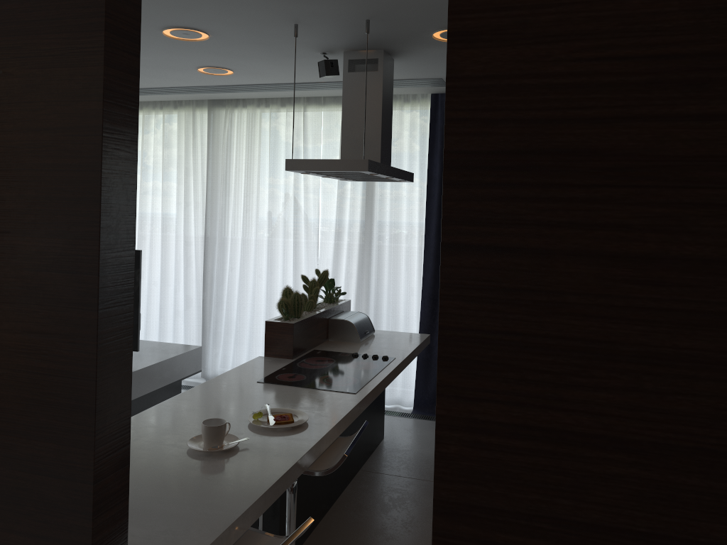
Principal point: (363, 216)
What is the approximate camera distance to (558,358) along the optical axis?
953 millimetres

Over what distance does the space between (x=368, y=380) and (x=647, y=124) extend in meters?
2.42

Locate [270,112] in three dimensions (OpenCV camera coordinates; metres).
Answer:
(-0.81, -0.90, 5.45)

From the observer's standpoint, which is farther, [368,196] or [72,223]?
[368,196]

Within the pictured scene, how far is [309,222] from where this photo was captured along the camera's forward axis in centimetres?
538

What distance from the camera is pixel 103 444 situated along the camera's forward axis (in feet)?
4.02

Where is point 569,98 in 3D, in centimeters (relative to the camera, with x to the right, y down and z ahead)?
(31, -18, 95)

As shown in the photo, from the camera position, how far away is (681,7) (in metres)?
0.90

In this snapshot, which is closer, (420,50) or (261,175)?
(420,50)

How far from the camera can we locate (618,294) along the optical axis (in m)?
0.93

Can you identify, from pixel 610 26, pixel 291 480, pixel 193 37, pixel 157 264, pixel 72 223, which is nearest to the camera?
pixel 610 26

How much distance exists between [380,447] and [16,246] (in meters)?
3.46

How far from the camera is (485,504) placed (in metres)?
0.99

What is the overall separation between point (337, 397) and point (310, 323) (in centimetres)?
97

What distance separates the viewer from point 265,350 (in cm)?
357

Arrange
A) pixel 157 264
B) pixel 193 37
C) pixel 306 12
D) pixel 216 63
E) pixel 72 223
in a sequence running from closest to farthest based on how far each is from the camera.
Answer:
pixel 72 223 → pixel 306 12 → pixel 193 37 → pixel 216 63 → pixel 157 264

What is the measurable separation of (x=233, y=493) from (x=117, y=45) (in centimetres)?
132

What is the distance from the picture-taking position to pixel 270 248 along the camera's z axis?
17.8ft

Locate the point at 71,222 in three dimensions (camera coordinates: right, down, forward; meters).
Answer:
(-0.57, 0.01, 1.22)

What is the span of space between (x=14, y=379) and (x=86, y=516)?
305 millimetres

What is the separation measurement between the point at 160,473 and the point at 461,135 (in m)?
1.57

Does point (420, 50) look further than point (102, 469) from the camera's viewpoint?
Yes

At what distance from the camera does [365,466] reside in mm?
3936
